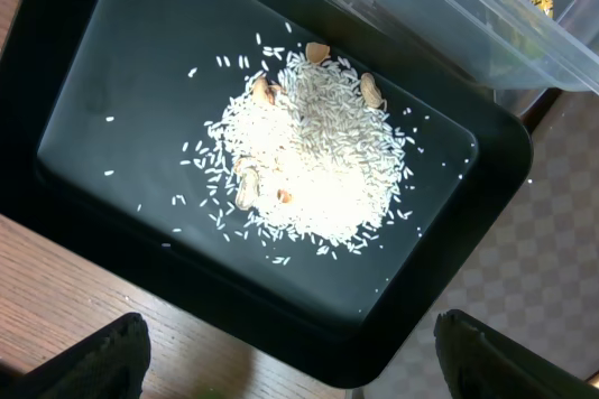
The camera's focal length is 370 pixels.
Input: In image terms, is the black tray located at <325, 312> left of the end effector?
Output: No.
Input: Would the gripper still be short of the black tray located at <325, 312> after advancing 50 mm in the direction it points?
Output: Yes.
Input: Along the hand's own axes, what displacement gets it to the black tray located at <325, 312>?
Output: Right: 26 mm, down: 109 mm, forward: 125 mm.
